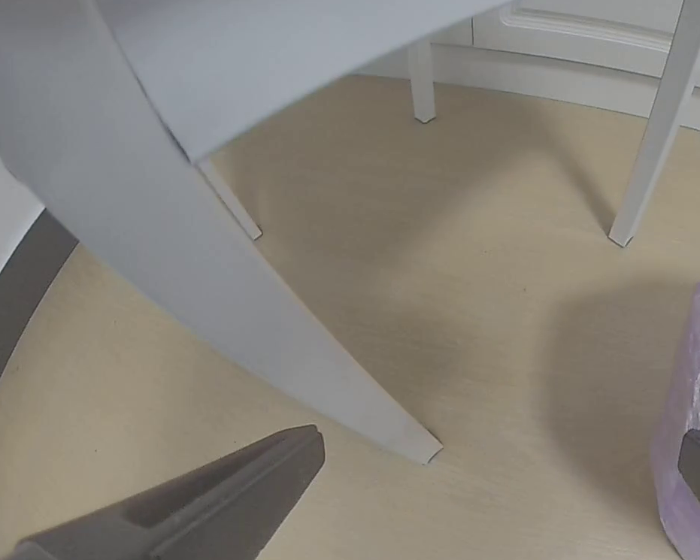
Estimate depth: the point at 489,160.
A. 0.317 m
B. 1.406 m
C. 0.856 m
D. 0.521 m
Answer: D.
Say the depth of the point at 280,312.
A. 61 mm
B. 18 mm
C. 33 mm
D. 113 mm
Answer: D.
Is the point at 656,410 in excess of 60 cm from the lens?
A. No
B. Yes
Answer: A.
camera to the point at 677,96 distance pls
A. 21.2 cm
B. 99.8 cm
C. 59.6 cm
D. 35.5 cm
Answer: A.
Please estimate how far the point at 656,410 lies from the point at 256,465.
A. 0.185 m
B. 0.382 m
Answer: B.
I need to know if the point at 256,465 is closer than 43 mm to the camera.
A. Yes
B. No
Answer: B.
